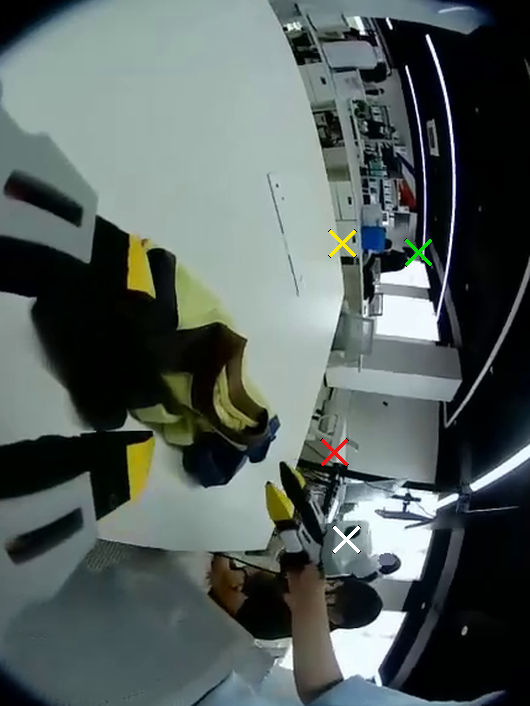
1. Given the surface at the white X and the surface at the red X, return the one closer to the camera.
The surface at the white X.
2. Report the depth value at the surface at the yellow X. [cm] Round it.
234 centimeters.
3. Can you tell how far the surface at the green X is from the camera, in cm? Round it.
574 centimeters.
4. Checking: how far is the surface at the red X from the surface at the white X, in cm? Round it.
198 centimeters.
